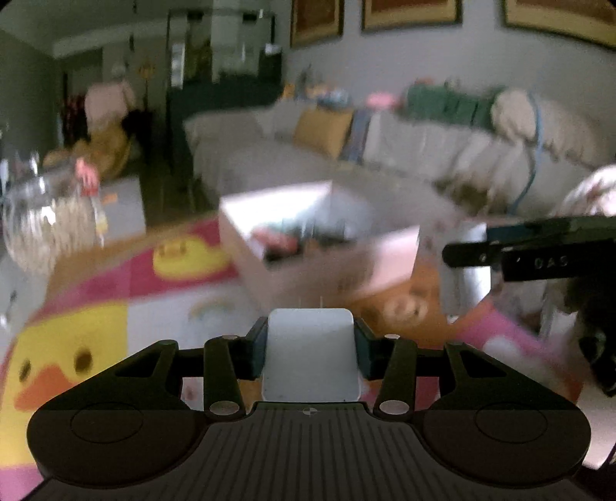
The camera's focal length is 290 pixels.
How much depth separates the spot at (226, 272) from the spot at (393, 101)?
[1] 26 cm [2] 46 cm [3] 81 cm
[3]
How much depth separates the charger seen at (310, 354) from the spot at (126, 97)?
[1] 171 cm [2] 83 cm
[1]
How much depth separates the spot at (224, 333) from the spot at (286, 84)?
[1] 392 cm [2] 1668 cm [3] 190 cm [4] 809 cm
[3]
